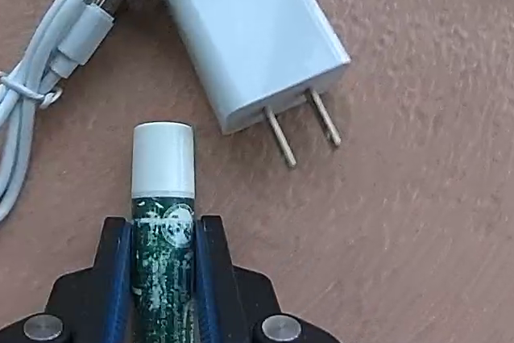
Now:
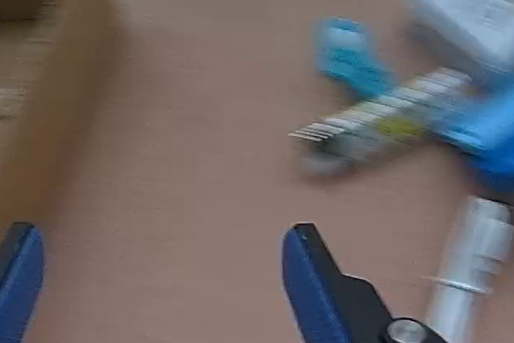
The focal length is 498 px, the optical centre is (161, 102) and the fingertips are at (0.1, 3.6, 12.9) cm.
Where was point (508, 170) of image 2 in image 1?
out of view
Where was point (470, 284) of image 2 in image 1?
[28, 88]
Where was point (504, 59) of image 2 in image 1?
out of view
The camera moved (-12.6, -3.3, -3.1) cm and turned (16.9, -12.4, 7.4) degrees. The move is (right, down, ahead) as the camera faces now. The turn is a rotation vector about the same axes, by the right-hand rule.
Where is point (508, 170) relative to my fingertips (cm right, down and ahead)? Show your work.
In image 1: out of view, so can't triangulate
Depth ≈ 16.1 cm
Right of the camera ≈ 13.8 cm
Down from the camera ≈ 2.7 cm
Offset = (right, down, depth) − fingertips = (13.8, 2.7, 16.1) − (0.1, 3.6, 12.9) = (13.7, -0.9, 3.2) cm
Between the fingers? no
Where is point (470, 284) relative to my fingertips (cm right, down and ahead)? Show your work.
In image 1: (28, 88)
Lens distortion: too large to triangulate
Depth ≈ 15.9 cm
Right of the camera ≈ 12.2 cm
Down from the camera ≈ 7.2 cm
Offset = (right, down, depth) − fingertips = (12.2, 7.2, 15.9) − (0.1, 3.6, 12.9) = (12.1, 3.6, 3.0) cm
Between the fingers? no
